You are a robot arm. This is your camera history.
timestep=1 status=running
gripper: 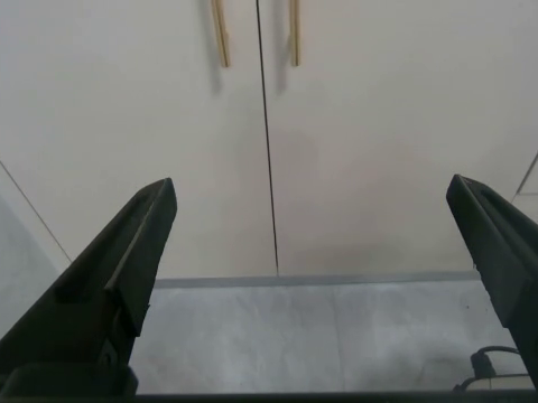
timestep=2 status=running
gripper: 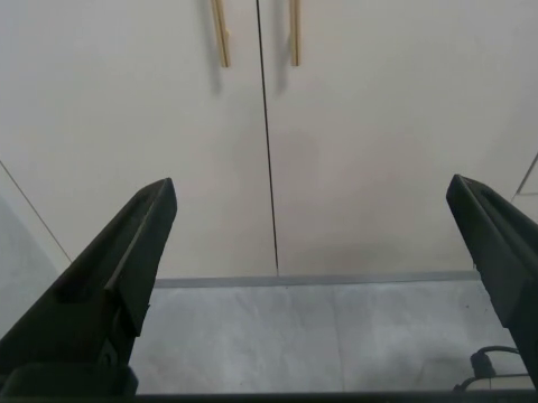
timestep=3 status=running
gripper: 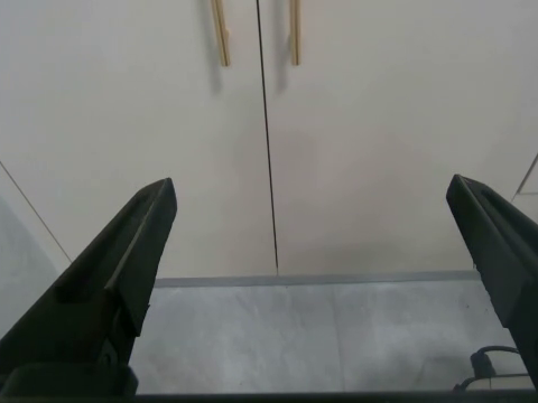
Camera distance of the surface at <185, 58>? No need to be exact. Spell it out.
four hundred twenty-eight millimetres

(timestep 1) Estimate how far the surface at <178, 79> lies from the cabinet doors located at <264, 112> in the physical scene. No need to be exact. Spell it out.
one hundred fourteen millimetres

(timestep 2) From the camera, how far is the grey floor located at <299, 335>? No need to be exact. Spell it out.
seven hundred sixty-six millimetres

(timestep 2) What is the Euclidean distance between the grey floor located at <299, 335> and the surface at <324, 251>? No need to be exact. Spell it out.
two hundred seven millimetres

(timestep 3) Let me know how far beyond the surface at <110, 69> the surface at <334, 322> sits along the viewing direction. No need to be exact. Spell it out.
three hundred thirty-seven millimetres

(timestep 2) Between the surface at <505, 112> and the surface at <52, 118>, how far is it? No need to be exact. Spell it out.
five hundred ninety-eight millimetres

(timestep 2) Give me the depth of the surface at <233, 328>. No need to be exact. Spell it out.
seven hundred eighty-five millimetres

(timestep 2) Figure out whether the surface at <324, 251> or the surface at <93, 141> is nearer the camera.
the surface at <93, 141>

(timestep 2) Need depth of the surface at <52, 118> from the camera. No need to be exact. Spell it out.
four hundred ninety millimetres

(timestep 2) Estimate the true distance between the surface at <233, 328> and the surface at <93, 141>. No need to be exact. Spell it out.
four hundred seventy-five millimetres

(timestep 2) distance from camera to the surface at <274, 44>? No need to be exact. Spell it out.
four hundred fourteen millimetres

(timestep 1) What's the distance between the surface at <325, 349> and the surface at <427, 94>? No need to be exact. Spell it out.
five hundred twenty-nine millimetres

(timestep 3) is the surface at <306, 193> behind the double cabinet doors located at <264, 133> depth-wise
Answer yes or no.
yes

